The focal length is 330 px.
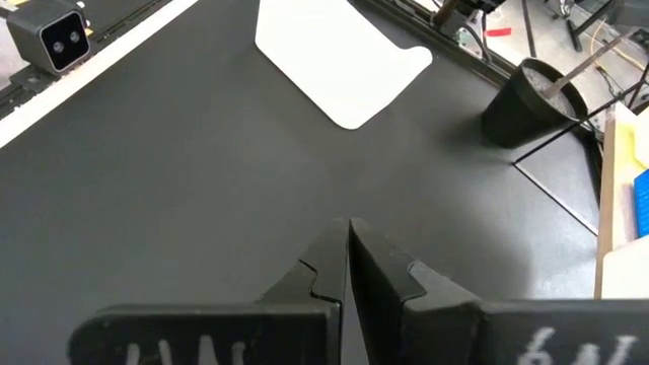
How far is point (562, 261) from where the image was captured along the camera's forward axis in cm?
44.7

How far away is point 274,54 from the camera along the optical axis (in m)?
0.42

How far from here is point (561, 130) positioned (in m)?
0.47

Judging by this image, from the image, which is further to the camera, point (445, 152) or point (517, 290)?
point (445, 152)

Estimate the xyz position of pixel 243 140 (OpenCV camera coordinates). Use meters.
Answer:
(-0.080, -0.044, 0.349)

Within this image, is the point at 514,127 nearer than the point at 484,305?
No

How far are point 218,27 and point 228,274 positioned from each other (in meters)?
0.31

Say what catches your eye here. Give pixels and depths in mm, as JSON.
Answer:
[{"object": "black table", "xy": [183, 183], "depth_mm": 300}]

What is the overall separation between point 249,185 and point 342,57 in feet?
0.57

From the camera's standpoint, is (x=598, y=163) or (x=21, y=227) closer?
(x=21, y=227)

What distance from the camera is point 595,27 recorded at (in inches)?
127.78

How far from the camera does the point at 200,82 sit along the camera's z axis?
365 millimetres

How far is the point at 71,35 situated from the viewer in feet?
0.94

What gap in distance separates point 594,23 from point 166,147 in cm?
438.3

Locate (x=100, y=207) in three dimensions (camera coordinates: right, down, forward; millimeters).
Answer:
(-176, 20, 265)

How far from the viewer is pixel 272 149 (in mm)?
357

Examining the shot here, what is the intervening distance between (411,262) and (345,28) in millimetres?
384

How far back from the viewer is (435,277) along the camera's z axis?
0.07 meters
